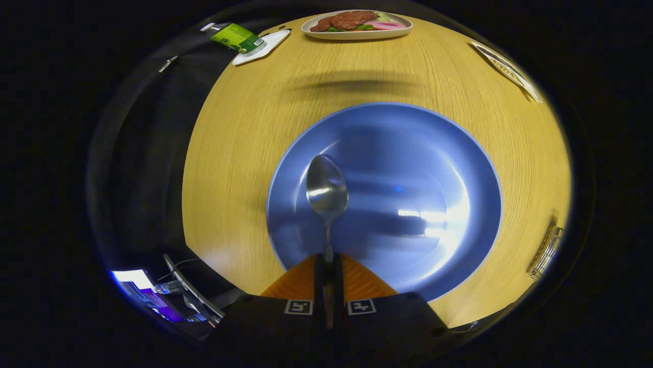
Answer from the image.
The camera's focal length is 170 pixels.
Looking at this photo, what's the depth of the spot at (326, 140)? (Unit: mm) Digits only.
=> 147
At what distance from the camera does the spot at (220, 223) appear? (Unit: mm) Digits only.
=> 225
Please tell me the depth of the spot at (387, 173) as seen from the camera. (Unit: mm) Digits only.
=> 139
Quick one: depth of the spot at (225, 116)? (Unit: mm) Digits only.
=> 225
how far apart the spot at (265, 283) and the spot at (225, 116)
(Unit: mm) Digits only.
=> 322
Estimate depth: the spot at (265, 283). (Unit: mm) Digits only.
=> 199
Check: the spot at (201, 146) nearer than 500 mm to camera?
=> yes
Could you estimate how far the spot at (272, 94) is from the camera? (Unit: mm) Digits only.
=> 191
